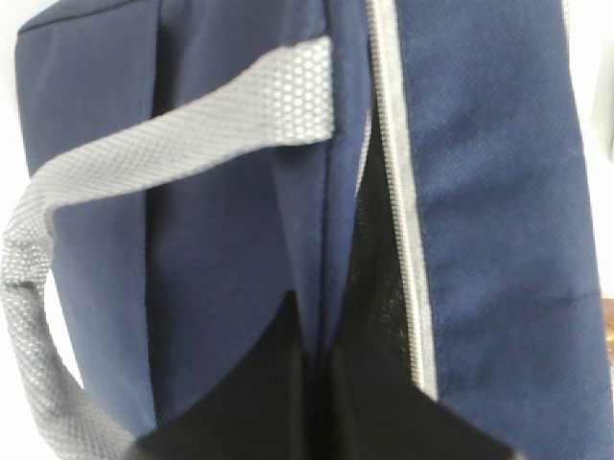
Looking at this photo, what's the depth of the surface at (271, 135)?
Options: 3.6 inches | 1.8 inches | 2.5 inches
3.6 inches
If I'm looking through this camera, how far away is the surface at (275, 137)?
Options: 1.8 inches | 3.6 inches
3.6 inches
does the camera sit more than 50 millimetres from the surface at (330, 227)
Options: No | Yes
Yes
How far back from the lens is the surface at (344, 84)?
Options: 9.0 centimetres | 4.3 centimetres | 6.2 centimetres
9.0 centimetres
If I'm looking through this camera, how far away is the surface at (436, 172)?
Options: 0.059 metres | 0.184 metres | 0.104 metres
0.104 metres
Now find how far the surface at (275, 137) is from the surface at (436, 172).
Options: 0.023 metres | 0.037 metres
0.037 metres
